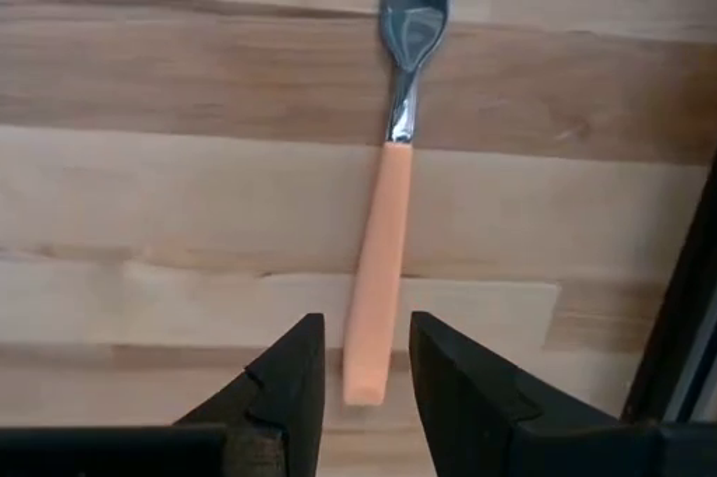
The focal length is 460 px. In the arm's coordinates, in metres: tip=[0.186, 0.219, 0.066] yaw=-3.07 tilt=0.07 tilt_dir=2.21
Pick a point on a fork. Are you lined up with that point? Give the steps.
Fork: pixel (380, 239)
Spot straight below the gripper: (348, 219)
Offset right in the image ≈ 0.013 m
Offset up in the image ≈ -0.009 m
Image right, in the arm's axes = (cos(yaw), sin(yaw)) = (cos(-3.07), sin(-3.07)) = (-0.997, -0.072)
Image up, in the arm's axes = (-sin(yaw), cos(yaw)) = (0.072, -0.997)
Move = offset right × image right + offset up × image up = 0.013 × (-0.997, -0.072) + (-0.009) × (0.072, -0.997) = (-0.014, 0.008) m
Goal = tip + move = (0.186, 0.219) + (-0.014, 0.008) = (0.172, 0.227) m
Length of the move = √((-0.014)² + 0.008²) = 0.016 m
Lined up (within 0.02 m)? 0.016 < 0.02, so yes
